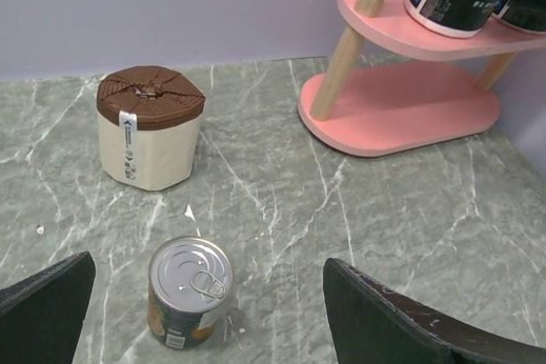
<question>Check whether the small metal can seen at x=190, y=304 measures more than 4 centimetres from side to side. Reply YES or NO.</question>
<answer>YES</answer>
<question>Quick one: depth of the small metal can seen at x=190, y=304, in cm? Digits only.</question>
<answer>34.3</answer>
